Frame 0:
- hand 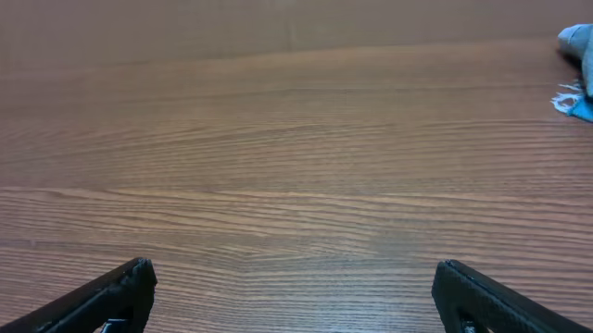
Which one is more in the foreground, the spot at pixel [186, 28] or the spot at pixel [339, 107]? Going with the spot at pixel [339, 107].
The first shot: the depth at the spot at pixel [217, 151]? It's about 0.387 metres away.
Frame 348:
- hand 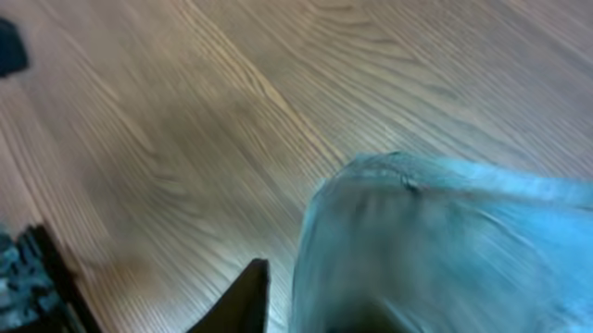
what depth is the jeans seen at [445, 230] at Roughly 0.274 metres.
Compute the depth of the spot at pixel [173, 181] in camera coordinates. Roughly 0.367 metres.
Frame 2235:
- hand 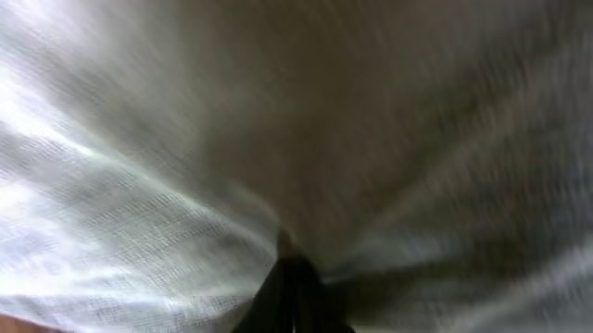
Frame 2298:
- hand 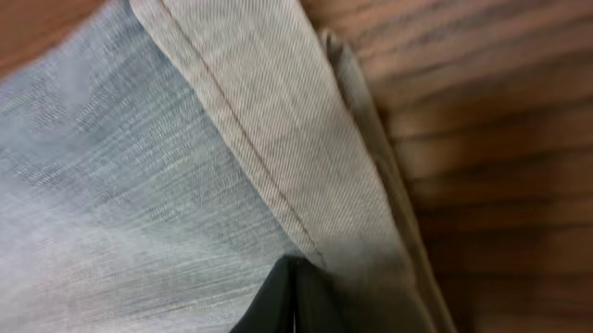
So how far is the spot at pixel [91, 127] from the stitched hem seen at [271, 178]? Roughly 0.081 metres.
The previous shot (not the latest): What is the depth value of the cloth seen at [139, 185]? Approximately 0.086 metres.
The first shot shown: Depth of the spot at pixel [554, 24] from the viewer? Roughly 0.510 metres.
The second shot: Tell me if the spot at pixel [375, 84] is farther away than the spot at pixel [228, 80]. Nope.
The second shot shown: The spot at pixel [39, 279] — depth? 0.384 metres.
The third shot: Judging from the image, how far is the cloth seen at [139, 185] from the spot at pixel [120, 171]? 0.006 metres or so.
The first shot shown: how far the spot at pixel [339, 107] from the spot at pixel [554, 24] It comes to 0.421 metres.
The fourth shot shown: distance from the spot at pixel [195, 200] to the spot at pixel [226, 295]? Roughly 0.036 metres in a straight line.
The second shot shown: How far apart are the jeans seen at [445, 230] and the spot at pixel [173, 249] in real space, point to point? About 0.298 metres apart.
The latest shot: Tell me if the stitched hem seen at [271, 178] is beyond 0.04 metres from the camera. Yep.
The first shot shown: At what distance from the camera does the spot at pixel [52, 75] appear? Roughly 0.665 metres from the viewpoint.
